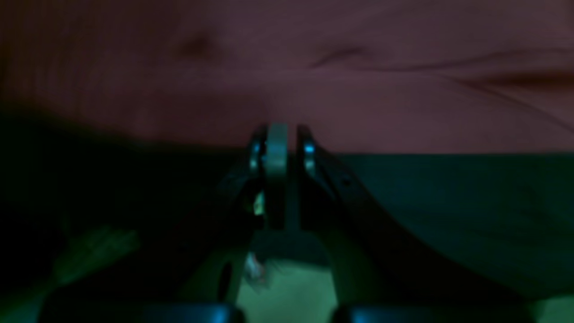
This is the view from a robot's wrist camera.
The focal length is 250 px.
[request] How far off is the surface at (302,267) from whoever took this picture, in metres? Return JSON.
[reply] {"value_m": 0.200}
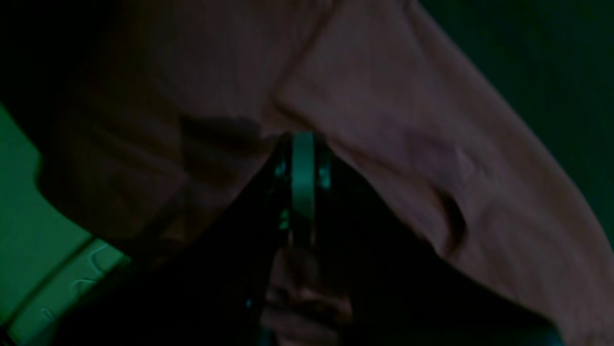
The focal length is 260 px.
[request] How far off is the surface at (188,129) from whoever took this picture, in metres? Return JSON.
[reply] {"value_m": 0.149}
